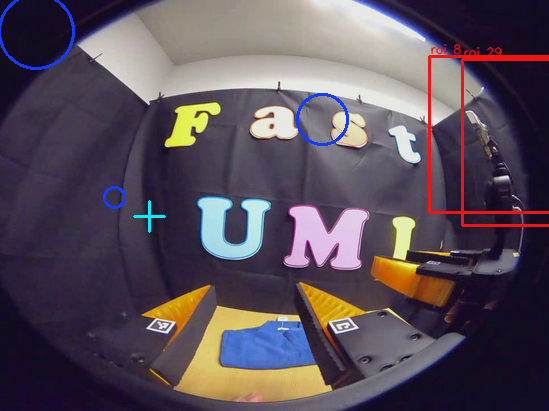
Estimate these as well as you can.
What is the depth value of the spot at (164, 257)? Its depth is about 31.0 inches.
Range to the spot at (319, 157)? 28.1 inches, roughly.
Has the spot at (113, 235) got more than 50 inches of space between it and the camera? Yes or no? no
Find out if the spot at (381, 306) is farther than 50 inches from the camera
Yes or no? no
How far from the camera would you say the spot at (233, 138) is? Its depth is about 30.4 inches.
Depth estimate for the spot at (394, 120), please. It's about 26.9 inches away.
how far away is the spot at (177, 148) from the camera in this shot The spot at (177, 148) sits about 31.6 inches away.
